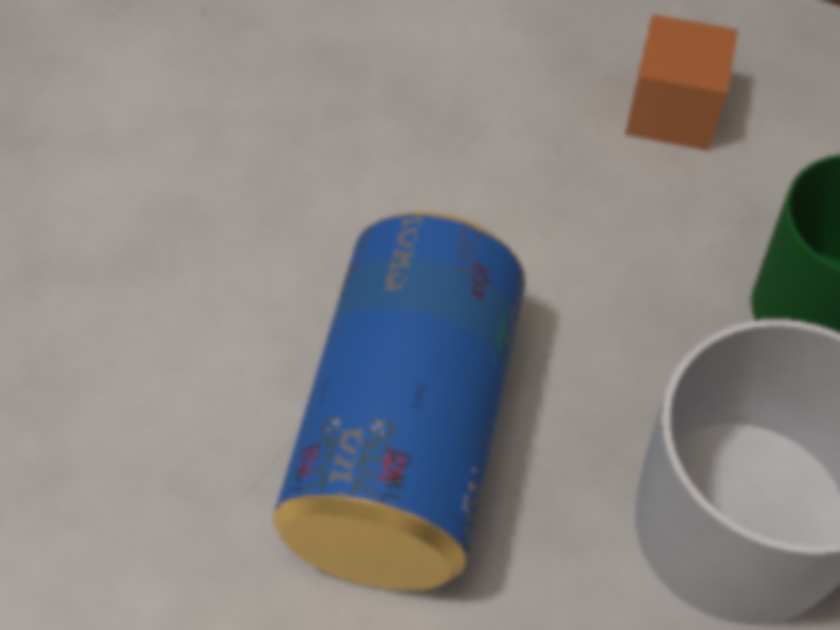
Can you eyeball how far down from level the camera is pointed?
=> 57 degrees.
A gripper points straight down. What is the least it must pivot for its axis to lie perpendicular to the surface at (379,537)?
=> 90 degrees.
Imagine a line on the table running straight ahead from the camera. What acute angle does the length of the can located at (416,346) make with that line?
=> 11 degrees.
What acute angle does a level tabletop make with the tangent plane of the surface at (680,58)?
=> 0 degrees.
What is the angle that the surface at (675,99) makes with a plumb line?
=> 0 degrees.
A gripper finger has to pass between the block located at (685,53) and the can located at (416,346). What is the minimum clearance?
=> 11.0cm.
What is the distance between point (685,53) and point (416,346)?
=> 19.9cm.
